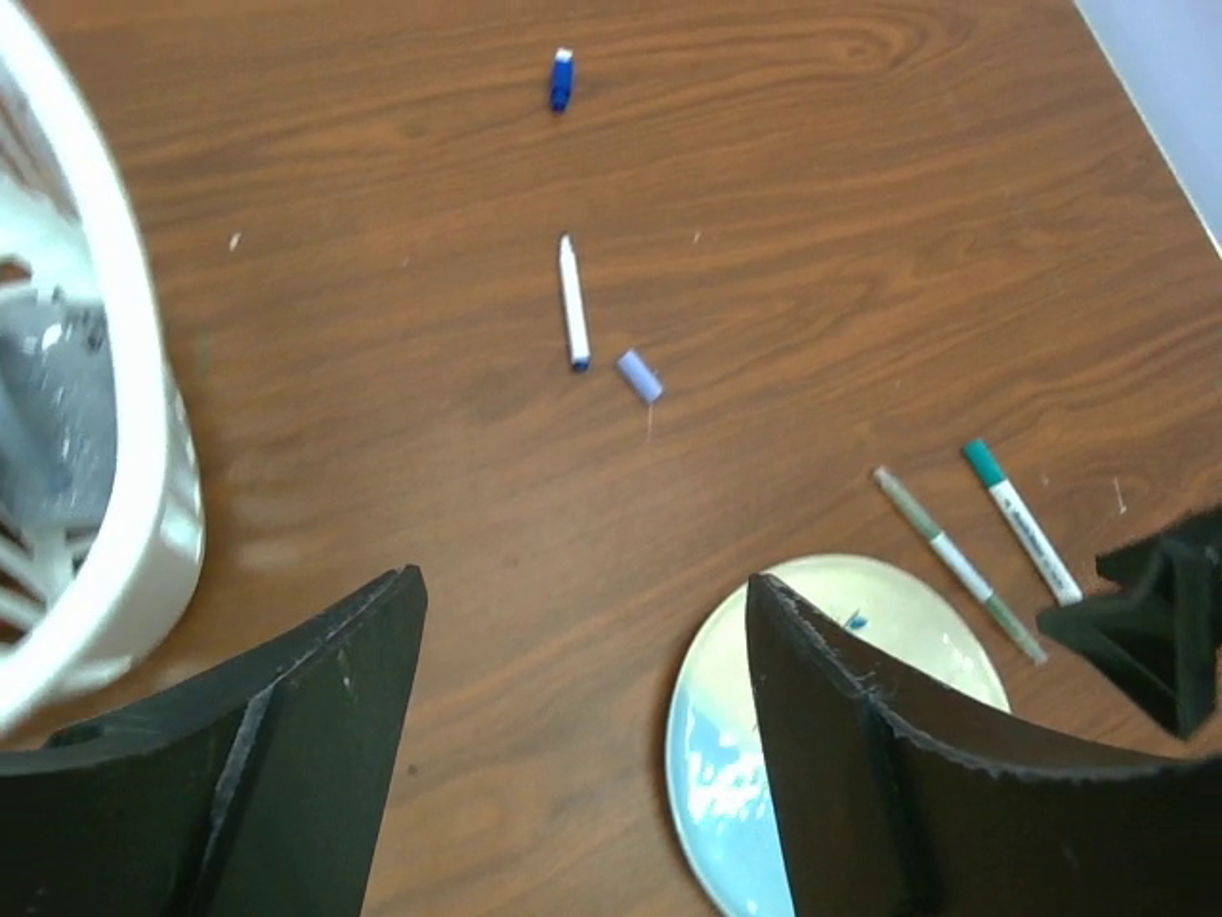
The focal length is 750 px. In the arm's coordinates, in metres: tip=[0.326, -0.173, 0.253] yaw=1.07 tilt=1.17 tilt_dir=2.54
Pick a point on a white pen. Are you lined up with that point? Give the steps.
White pen: pixel (569, 281)
Going straight down, the gripper lands at: (487, 659)
Error right in the picture ≈ 0.035 m
Error up in the picture ≈ 0.213 m
Picture right, in the arm's axes = (cos(yaw), sin(yaw)) = (cos(1.07), sin(1.07)) = (0.480, 0.877)
Picture up, in the arm's axes = (-sin(yaw), cos(yaw)) = (-0.877, 0.480)
Move = error right × picture right + error up × picture up = 0.035 × (0.480, 0.877) + 0.213 × (-0.877, 0.480) = (-0.170, 0.133) m
New position = tip + move = (0.326, -0.173) + (-0.170, 0.133) = (0.156, -0.040) m
Distance to move = √((-0.170)² + 0.133²) = 0.216 m
Lined up (within 0.02 m)? 0.216 ≥ 0.02, so no
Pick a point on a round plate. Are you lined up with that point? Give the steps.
Round plate: pixel (715, 759)
Going straight down, the gripper lands at: (487, 659)
Error right in the picture ≈ 0.116 m
Error up in the picture ≈ -0.048 m
Picture right, in the arm's axes = (cos(yaw), sin(yaw)) = (cos(1.07), sin(1.07)) = (0.480, 0.877)
Picture up, in the arm's axes = (-sin(yaw), cos(yaw)) = (-0.877, 0.480)
Move = error right × picture right + error up × picture up = 0.116 × (0.480, 0.877) + (-0.048) × (-0.877, 0.480) = (0.098, 0.079) m
New position = tip + move = (0.326, -0.173) + (0.098, 0.079) = (0.424, -0.094) m
Distance to move = √(0.098² + 0.079²) = 0.126 m
Lined up (within 0.02 m)? 0.126 ≥ 0.02, so no
